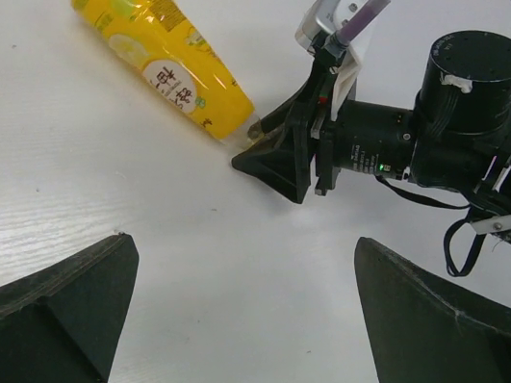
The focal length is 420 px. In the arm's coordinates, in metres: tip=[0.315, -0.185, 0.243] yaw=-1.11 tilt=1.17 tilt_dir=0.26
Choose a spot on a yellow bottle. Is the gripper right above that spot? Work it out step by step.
Yellow bottle: pixel (124, 5)
Going straight down, the gripper lands at: (138, 273)
Gap right in the picture ≈ -0.037 m
Gap up in the picture ≈ 0.204 m
Picture right, in the arm's axes = (cos(yaw), sin(yaw)) = (cos(-1.11), sin(-1.11)) = (0.445, -0.896)
Picture up, in the arm's axes = (-sin(yaw), cos(yaw)) = (0.896, 0.445)
Move = gap right × picture right + gap up × picture up = -0.037 × (0.445, -0.896) + 0.204 × (0.896, 0.445) = (0.166, 0.124) m
New position = tip + move = (0.315, -0.185) + (0.166, 0.124) = (0.481, -0.061) m
Distance to move = √(0.166² + 0.124²) = 0.207 m
Lined up (within 0.02 m)? 0.207 ≥ 0.02, so no
